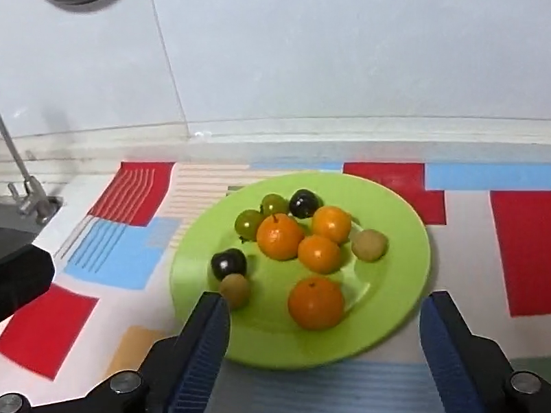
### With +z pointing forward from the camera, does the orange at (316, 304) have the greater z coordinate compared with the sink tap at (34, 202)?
no

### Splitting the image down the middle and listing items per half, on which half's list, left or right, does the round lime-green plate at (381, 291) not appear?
left

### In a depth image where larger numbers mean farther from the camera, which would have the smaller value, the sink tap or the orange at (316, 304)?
the orange

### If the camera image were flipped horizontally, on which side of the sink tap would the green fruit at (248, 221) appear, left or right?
left

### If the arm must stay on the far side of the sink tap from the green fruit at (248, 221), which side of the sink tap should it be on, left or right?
left

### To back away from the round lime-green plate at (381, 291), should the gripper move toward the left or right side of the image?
left

